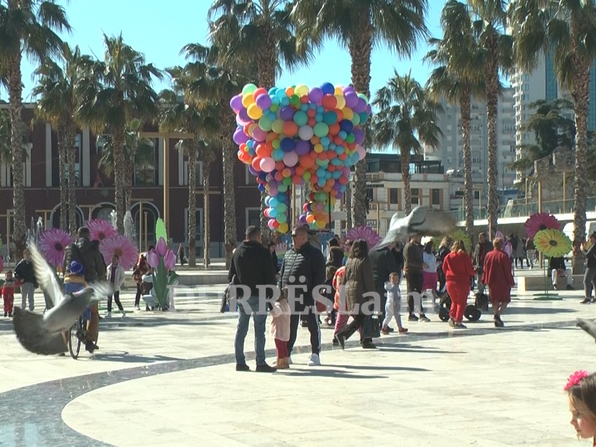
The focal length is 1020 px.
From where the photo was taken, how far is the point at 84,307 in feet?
28.1

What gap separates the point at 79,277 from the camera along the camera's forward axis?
44.4 ft

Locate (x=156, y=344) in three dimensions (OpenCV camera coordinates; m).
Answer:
(-2.07, 1.76, 14.87)

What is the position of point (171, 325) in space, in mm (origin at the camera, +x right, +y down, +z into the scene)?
(-2268, 1823, 18319)

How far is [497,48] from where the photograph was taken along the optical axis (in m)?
34.2

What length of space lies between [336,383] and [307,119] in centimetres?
1427

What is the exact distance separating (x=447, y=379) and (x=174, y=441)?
3962mm

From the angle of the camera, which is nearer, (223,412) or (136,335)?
(223,412)

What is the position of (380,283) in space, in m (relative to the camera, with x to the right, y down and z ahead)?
(1.20, 0.87, 14.82)

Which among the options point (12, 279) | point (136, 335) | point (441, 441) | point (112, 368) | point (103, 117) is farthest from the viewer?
point (103, 117)

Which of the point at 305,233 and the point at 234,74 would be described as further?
the point at 234,74

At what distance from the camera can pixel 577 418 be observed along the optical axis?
381cm

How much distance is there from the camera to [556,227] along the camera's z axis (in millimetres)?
25480

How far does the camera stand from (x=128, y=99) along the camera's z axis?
132 feet

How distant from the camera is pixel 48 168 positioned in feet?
238

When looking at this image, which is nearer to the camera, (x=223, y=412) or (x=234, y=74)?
(x=223, y=412)

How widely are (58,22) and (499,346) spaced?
22.1 meters

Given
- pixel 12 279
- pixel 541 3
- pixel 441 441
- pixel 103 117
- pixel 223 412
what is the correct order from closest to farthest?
pixel 441 441
pixel 223 412
pixel 12 279
pixel 541 3
pixel 103 117

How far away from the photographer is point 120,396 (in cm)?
993

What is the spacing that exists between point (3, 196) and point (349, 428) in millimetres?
66974

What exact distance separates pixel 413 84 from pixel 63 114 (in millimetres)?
16439

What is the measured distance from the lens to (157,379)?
11059mm

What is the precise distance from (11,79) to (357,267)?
2040 cm
